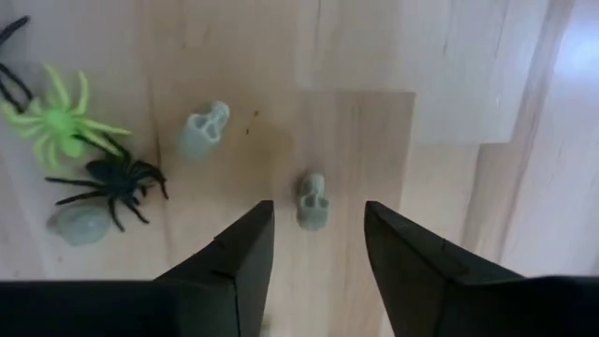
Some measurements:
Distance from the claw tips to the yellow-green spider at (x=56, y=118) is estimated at 9 centimeters.
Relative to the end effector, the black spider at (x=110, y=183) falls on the left.
